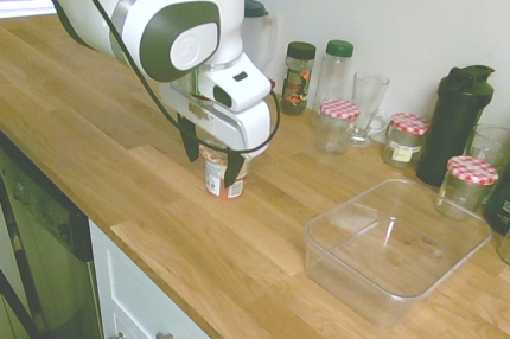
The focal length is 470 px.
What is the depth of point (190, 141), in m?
0.749
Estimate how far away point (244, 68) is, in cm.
60.0
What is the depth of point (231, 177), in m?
0.725
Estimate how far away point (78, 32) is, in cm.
53.0
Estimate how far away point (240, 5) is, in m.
0.542
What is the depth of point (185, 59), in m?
0.502
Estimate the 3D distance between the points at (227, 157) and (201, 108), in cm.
8.1
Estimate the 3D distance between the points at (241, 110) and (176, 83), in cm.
14.4
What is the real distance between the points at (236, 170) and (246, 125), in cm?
12.9
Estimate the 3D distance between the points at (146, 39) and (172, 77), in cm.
5.2
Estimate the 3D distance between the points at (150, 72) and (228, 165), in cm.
23.5
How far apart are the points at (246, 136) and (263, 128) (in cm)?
2.8
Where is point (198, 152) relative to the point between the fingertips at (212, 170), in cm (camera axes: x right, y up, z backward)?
-2.5, 3.1, -1.2
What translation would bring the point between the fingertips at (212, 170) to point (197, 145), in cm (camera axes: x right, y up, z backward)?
-2.5, 4.1, 0.1
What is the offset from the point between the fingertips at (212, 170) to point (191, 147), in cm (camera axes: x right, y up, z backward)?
-3.4, 3.6, 0.9
